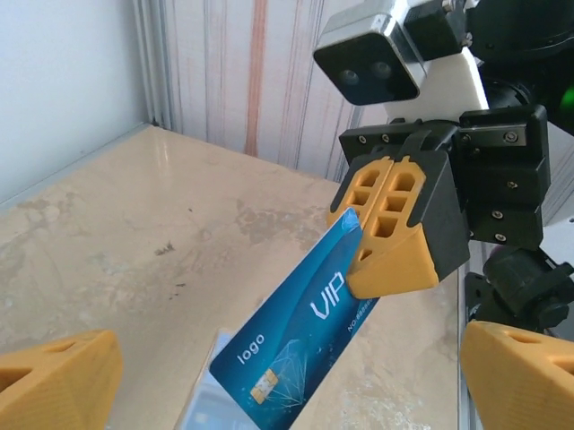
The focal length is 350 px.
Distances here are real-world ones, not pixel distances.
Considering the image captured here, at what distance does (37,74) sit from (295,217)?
0.535m

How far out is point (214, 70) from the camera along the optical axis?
766mm

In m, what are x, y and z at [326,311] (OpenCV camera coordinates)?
(0.018, 0.041, 0.146)

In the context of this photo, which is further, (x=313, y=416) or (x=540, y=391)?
(x=313, y=416)

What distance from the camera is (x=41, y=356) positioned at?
7.5cm

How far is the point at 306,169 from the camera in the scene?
0.819m

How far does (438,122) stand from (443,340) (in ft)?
1.243

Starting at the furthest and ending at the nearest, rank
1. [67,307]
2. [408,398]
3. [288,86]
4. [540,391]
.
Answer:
[288,86] → [67,307] → [408,398] → [540,391]

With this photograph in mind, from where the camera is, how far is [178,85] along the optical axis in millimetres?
821

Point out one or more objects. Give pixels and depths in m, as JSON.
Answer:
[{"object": "blue VIP card", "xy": [295, 350], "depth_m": 0.136}]

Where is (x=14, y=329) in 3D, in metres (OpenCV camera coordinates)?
(-0.317, 0.138, 0.408)

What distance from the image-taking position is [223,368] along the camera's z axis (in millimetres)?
117

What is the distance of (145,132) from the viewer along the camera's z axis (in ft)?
2.633

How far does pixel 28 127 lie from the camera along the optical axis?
2.118 feet

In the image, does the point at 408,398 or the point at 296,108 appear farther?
the point at 296,108

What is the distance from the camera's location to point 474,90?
16.4 centimetres

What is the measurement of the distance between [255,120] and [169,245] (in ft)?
1.261

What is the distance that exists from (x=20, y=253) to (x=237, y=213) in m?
0.325
